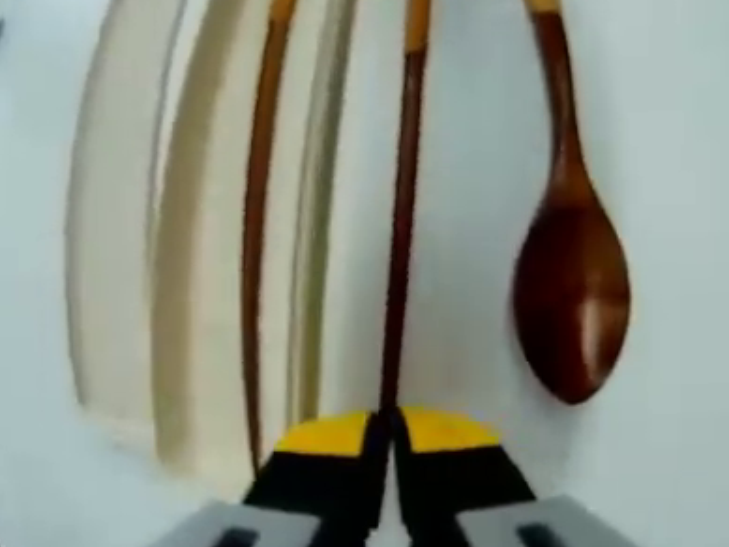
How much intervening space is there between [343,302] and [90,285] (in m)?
0.118

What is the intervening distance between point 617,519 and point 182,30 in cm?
27.7

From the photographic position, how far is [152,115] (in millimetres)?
140

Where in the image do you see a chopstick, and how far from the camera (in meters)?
(405, 167), 0.119 meters

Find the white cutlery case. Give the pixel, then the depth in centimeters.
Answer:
[199,242], 13.3 centimeters

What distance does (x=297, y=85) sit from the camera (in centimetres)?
12.7

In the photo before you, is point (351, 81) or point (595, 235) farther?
point (351, 81)

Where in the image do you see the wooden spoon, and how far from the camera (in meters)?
(566, 261), 0.102 meters

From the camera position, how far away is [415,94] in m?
0.117

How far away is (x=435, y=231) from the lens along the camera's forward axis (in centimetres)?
12.0

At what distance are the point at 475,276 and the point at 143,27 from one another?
192mm

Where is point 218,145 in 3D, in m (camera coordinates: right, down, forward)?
(-0.055, -0.046, 0.132)

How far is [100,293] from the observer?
0.471 ft

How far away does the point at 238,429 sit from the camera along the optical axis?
0.425 feet

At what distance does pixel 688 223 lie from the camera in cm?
10.4

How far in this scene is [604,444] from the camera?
0.109 meters

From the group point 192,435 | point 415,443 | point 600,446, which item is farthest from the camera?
point 192,435

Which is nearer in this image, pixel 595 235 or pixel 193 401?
pixel 595 235

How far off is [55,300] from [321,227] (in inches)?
5.77

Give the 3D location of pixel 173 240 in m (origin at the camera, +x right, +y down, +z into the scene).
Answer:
(-0.070, -0.011, 0.131)
